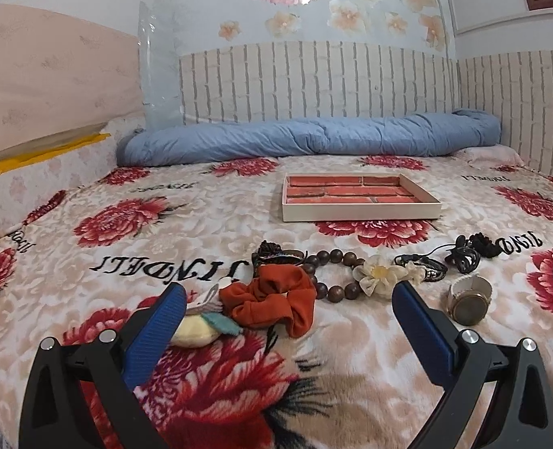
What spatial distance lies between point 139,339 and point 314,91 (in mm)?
1484

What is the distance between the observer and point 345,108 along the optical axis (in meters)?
1.322

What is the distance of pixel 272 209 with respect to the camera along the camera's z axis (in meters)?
0.525

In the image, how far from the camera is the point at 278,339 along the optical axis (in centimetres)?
22.3

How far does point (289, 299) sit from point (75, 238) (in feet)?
1.730

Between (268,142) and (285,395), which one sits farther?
(268,142)

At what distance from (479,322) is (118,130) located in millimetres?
1453

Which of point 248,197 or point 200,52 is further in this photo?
point 200,52

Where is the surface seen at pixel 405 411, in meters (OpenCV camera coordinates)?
(0.095, 0.144, 0.130)

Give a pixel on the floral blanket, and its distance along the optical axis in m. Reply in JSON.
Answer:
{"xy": [207, 381], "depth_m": 0.174}

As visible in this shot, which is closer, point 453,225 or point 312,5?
point 453,225

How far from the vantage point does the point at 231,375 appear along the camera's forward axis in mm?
181

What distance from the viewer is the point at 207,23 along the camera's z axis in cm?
109.2

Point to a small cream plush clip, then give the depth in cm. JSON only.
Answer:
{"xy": [197, 331], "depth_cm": 19.7}

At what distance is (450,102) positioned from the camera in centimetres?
123.4

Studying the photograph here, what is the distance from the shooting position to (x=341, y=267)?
33.3 cm

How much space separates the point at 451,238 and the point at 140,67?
5.517 feet

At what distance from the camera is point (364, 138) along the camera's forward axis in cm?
98.4

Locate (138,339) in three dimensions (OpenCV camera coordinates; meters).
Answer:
(-0.048, 0.041, 0.070)
